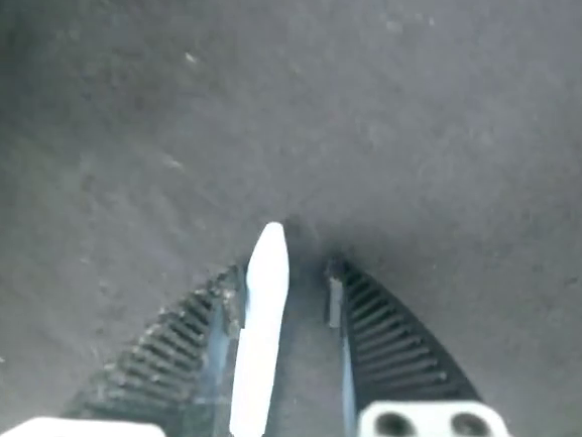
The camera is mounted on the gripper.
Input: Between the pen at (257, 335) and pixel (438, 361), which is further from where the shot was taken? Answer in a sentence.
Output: Of pixel (438, 361) and the pen at (257, 335), the camera is farther from the pen at (257, 335).
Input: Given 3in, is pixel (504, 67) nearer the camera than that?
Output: No.
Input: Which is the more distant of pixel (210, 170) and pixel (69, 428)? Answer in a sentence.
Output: Of pixel (210, 170) and pixel (69, 428), the camera is farther from pixel (210, 170).
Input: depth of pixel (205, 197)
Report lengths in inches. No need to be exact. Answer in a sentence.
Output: The camera sees pixel (205, 197) at a depth of 5in.
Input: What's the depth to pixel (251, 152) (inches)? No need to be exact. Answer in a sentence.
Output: As far as I can tell, pixel (251, 152) is 4in from the camera.
